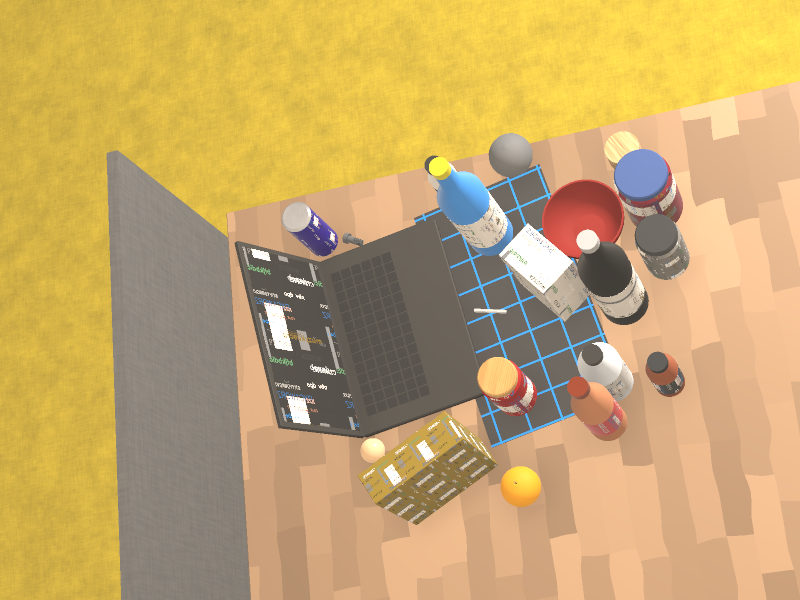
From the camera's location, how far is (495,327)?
2.399 meters

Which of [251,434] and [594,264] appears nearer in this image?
[594,264]

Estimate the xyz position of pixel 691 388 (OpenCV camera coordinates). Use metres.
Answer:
(0.449, 0.136, 2.267)

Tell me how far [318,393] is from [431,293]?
257mm

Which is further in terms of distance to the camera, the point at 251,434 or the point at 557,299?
the point at 251,434

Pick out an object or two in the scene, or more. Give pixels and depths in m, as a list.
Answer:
- box (545, 272): 2.236 m

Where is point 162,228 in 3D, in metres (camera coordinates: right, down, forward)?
(-0.401, -0.121, 2.485)

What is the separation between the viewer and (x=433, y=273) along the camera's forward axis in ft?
8.039

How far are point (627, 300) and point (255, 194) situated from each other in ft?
5.394

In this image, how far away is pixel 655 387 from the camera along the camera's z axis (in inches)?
88.61

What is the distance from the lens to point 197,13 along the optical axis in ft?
12.848

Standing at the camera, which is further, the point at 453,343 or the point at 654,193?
the point at 453,343

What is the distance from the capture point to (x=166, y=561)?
2256 mm

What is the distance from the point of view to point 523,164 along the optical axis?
7.928ft

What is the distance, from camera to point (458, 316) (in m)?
2.413

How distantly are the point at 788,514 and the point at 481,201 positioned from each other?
655 millimetres

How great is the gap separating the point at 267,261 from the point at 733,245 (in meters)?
0.748

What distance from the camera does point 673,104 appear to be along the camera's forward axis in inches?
134.04
